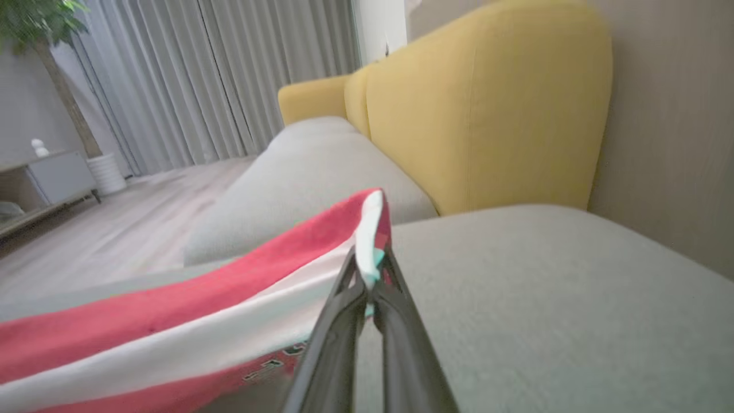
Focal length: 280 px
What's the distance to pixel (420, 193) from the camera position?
approximately 65.8 cm
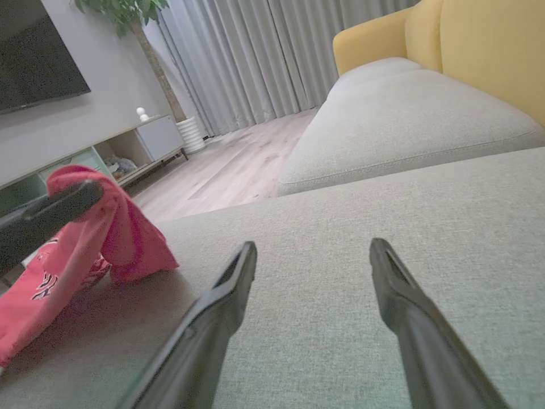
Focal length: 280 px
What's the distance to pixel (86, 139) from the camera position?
approximately 261.2 cm
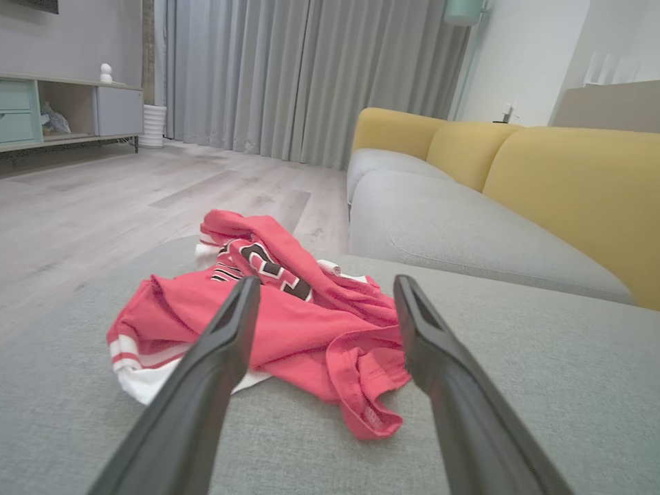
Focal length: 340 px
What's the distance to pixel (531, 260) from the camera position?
approximately 70.6 cm
